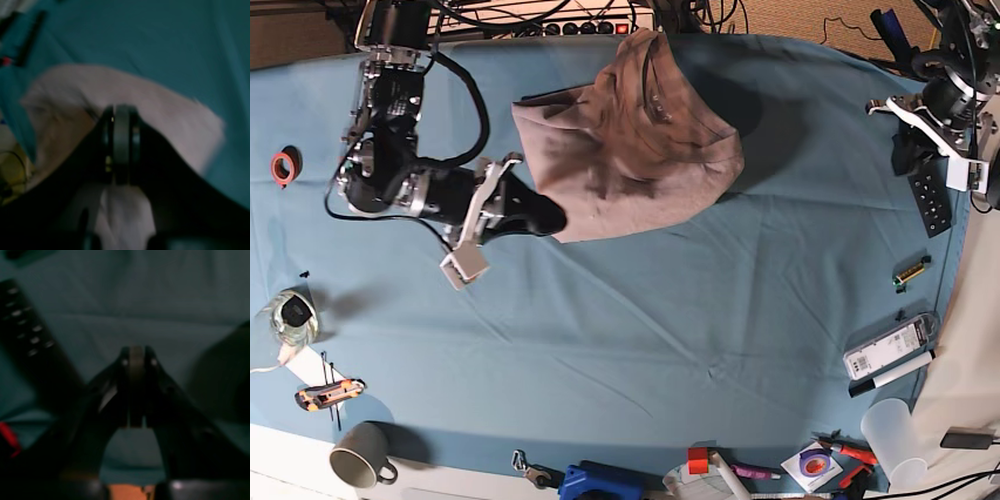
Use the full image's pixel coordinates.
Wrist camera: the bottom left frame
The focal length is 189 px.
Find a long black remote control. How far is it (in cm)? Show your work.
Location: (25, 340)
Endpoints: (10, 359), (50, 333)
Apparent size = √((50 − 10)² + (359 − 333)²) = 48 px
Real size ≈ 4.9 cm
Depth = focal length × real size ÷ apparent size = 189 × 4.9 ÷ 48 = 19.3 cm
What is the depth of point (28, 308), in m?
0.20
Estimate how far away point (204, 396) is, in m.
0.23
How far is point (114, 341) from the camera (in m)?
0.22
